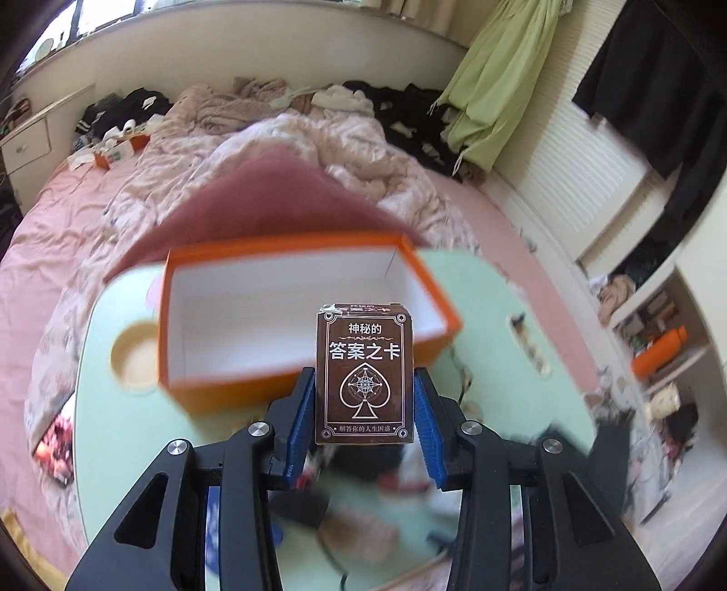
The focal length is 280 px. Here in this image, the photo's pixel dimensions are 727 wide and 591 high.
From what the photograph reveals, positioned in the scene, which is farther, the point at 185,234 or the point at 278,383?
the point at 185,234

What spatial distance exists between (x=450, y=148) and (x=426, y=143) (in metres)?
0.170

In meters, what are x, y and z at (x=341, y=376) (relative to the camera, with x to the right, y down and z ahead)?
(-0.008, 0.028, 0.106)

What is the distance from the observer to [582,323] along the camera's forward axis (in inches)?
27.29

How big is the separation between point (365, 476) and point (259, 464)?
6.52 inches

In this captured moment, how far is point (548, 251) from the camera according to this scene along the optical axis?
0.823m

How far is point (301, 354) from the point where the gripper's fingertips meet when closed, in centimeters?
13.6

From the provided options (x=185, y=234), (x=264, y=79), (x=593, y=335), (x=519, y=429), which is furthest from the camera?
(x=264, y=79)

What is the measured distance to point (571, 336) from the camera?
0.669 metres

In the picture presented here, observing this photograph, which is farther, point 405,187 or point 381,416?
point 405,187

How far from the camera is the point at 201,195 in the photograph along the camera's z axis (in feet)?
1.022

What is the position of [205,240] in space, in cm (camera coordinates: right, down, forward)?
(-18.7, -7.7, 29.2)

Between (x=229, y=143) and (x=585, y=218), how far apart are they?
1.036 metres

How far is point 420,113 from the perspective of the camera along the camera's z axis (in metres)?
1.043

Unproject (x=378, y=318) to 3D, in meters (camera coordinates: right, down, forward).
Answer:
(0.007, 0.006, 0.114)

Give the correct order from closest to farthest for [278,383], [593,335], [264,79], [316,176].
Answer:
[278,383] → [316,176] → [593,335] → [264,79]

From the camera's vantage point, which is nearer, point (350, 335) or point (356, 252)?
point (350, 335)

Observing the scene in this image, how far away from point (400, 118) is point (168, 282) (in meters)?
1.301

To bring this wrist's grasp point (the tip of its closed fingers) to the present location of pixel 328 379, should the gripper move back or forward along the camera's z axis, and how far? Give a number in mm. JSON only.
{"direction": "back", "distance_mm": 25}

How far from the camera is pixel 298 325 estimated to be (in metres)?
0.272

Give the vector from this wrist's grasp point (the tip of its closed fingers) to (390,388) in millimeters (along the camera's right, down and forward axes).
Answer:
(12, -2, -24)

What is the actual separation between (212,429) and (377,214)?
35.1cm

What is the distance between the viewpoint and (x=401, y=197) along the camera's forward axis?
677 millimetres

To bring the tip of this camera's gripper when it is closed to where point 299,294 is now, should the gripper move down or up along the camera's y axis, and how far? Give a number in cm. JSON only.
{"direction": "up", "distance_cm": 4.6}

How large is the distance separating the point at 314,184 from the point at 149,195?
47.0cm

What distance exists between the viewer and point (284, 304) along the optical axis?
28.2cm

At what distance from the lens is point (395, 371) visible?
108mm
